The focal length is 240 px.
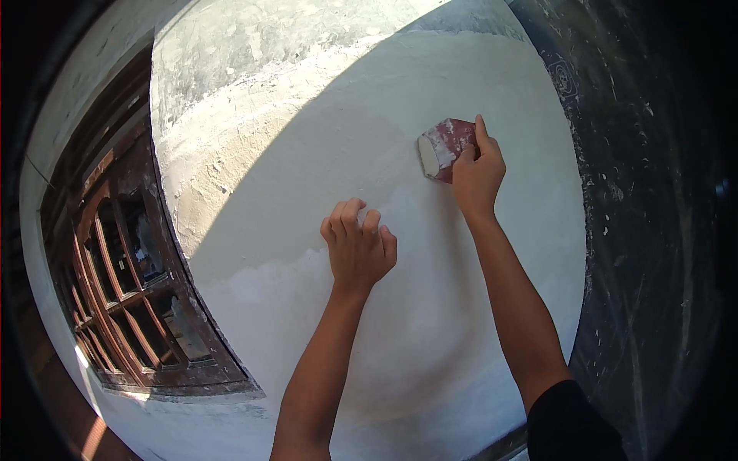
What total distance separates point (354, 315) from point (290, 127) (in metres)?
0.296

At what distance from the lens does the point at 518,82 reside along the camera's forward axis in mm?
354

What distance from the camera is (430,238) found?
1.239 ft

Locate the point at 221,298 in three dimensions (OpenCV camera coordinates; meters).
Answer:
(-0.259, 0.109, 0.348)

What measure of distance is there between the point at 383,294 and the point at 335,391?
184mm

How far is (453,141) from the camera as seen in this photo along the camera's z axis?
317 millimetres

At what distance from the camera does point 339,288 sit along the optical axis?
1.080 ft

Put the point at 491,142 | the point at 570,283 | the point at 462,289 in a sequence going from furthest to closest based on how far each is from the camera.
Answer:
1. the point at 570,283
2. the point at 462,289
3. the point at 491,142

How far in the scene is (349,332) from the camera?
0.977 feet

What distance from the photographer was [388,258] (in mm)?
340

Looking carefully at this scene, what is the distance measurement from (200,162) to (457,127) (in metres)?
0.414

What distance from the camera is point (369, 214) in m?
0.298

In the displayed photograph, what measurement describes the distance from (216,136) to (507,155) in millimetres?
527

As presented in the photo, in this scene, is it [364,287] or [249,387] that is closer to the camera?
[364,287]

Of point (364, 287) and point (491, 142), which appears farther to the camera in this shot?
point (364, 287)

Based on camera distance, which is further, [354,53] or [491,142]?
[354,53]

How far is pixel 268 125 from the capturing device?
1.041ft

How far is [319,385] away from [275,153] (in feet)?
1.085

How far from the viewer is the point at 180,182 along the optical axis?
0.303 metres

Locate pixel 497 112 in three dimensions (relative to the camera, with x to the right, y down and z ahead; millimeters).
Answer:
(250, -239, 361)

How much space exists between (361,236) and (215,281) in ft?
0.886

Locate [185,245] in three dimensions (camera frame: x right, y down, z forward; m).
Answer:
(-0.324, 0.016, 0.325)

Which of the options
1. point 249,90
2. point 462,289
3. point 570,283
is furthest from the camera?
point 570,283
